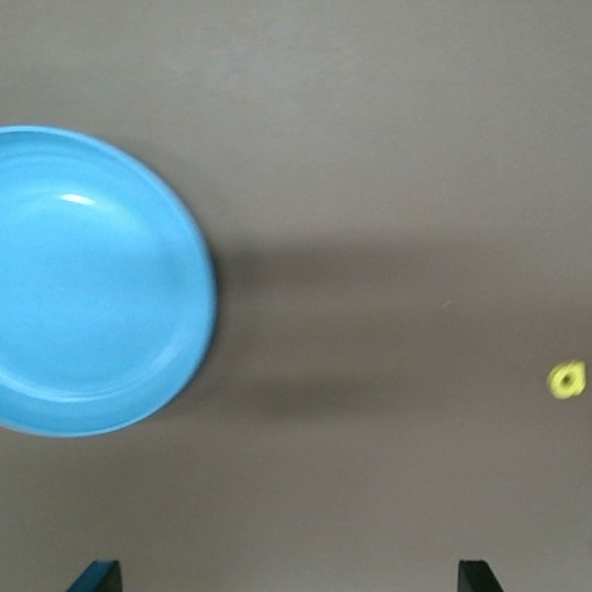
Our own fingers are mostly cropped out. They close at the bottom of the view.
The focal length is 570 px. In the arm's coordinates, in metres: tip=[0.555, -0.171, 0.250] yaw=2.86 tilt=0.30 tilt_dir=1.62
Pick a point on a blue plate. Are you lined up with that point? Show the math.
Blue plate: pixel (44, 276)
Going straight down, the gripper lands at: (274, 315)
Error right in the image ≈ -0.148 m
Error up in the image ≈ 0.036 m
Image right, in the arm's axes = (cos(yaw), sin(yaw)) = (cos(2.86), sin(2.86)) = (-0.961, 0.278)
Image up, in the arm's axes = (-sin(yaw), cos(yaw)) = (-0.278, -0.961)
Move = error right × image right + error up × image up = -0.148 × (-0.961, 0.278) + 0.036 × (-0.278, -0.961) = (0.132, -0.076) m
Target = tip + move = (0.555, -0.171) + (0.132, -0.076) = (0.687, -0.247) m
Length of the move = √(0.132² + (-0.076)²) = 0.152 m
Lined up (within 0.02 m)? 0.152 ≥ 0.02, so no
